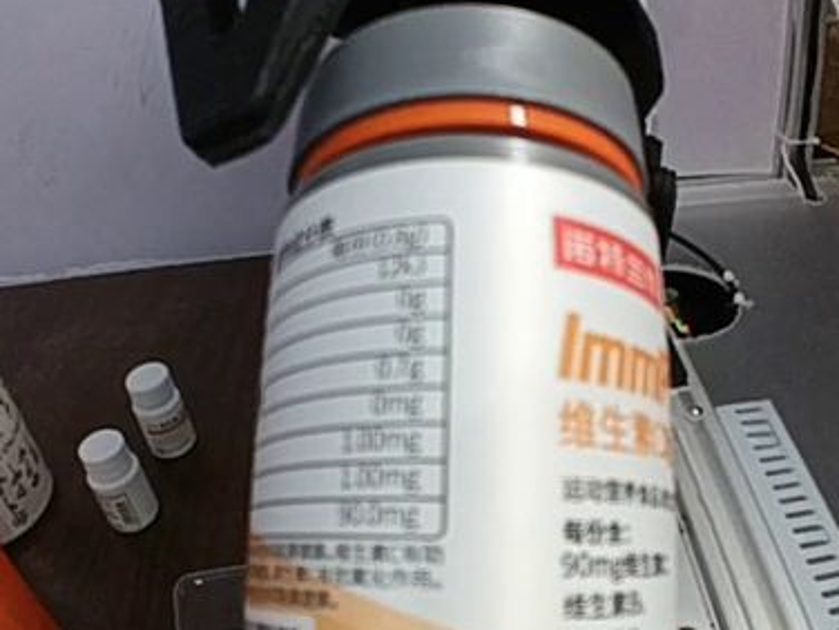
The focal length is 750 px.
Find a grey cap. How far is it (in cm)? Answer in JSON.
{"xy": [451, 50], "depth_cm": 8.6}
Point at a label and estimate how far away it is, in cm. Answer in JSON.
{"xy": [460, 613], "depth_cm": 6.2}
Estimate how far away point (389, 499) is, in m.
0.067
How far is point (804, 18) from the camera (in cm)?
63.9
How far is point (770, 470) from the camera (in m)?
0.404
